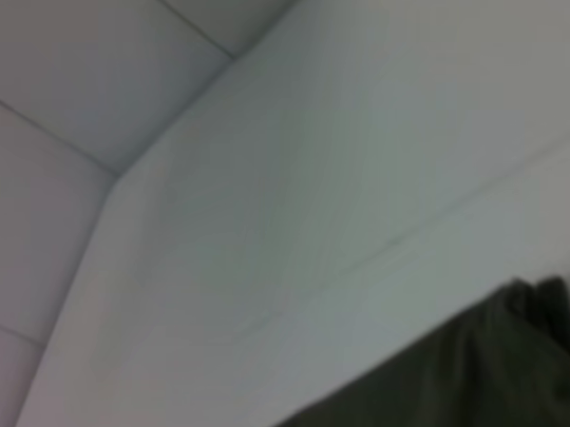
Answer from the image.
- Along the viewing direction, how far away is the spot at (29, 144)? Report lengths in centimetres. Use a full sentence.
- The camera sees the spot at (29, 144) at a depth of 116 centimetres.
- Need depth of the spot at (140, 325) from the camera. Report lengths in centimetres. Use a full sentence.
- The spot at (140, 325) has a depth from the camera of 71 centimetres.
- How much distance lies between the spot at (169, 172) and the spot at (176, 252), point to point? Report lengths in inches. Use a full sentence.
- The Euclidean distance from the spot at (169, 172) to the spot at (176, 252) measures 10 inches.
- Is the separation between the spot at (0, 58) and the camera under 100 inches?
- yes
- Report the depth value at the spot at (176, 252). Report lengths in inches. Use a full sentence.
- The spot at (176, 252) sits 29 inches from the camera.
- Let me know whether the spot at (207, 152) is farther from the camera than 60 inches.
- no
